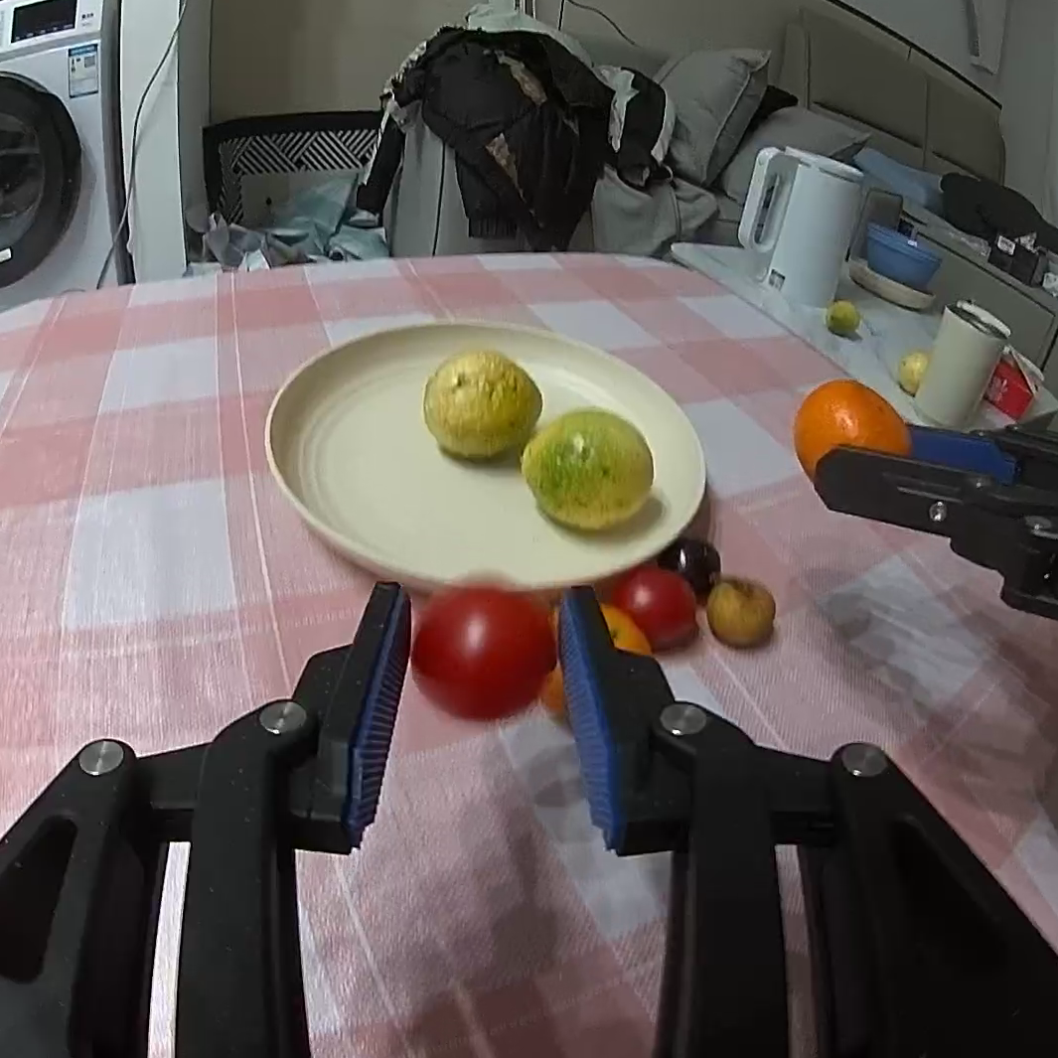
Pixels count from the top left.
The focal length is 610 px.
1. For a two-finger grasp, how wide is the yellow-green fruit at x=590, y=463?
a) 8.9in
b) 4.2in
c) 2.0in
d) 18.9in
c
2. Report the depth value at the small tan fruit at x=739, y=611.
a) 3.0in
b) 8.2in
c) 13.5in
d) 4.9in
b
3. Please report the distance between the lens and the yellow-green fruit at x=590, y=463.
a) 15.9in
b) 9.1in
b
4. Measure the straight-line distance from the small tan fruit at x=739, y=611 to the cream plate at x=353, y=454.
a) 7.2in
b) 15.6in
a
